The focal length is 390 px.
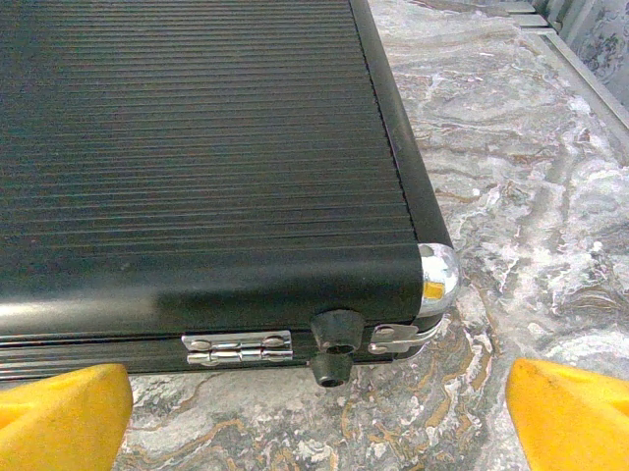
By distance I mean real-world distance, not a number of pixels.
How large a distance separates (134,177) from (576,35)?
1.504 feet

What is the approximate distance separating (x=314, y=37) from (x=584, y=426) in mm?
172

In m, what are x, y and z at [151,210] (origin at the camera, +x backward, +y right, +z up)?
(-0.111, -0.047, 0.007)

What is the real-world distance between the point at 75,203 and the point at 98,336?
39mm

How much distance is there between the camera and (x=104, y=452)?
84mm

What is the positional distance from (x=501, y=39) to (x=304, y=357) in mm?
325

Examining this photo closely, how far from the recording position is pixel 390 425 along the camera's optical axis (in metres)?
0.14

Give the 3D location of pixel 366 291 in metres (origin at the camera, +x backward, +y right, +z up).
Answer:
(-0.102, 0.013, -0.015)

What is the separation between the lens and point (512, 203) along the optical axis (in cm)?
20.8

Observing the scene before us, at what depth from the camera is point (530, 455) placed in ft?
0.28

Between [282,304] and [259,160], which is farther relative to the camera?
[259,160]

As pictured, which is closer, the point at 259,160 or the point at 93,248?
the point at 93,248

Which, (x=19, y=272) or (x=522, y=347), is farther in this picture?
(x=522, y=347)

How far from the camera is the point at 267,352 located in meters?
0.12

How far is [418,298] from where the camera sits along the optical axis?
10.4 centimetres

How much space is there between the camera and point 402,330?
116mm

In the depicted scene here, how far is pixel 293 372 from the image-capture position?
0.15m

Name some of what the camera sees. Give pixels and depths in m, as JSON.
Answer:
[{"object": "black case", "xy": [197, 147], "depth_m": 0.127}]
